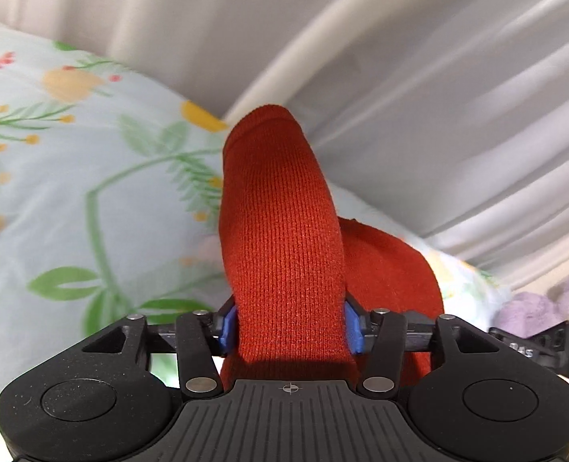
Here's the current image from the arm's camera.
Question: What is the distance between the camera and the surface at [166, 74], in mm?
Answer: Roughly 316 mm.

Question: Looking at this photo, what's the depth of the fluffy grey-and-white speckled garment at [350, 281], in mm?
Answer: Can't see any fluffy grey-and-white speckled garment.

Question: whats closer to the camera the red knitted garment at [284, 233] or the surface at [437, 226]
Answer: The red knitted garment at [284, 233].

